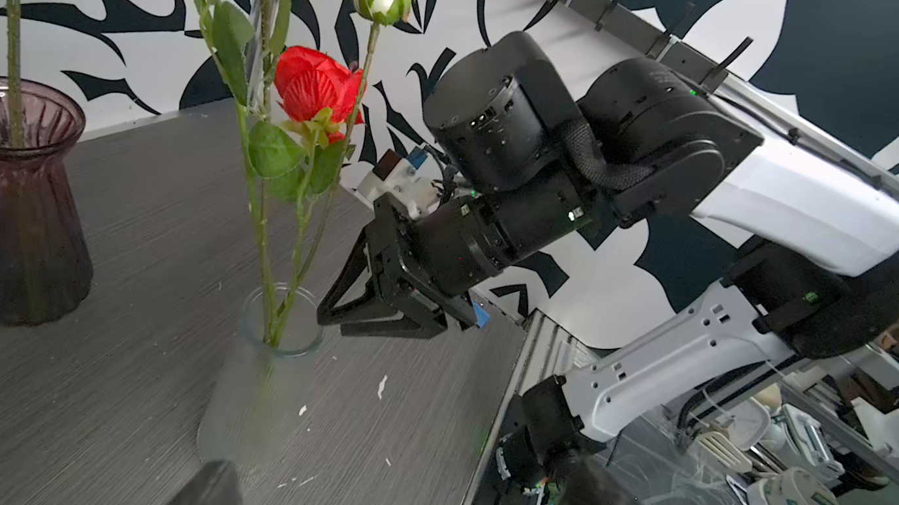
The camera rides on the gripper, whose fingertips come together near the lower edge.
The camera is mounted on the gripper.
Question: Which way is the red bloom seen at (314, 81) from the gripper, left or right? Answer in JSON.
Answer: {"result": "left"}

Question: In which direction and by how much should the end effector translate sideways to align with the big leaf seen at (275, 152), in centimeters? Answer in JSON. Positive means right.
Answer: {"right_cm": -8}

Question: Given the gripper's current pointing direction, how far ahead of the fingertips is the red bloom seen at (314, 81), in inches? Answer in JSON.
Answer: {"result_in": 12}

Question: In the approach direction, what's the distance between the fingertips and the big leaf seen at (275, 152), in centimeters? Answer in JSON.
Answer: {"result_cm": 22}

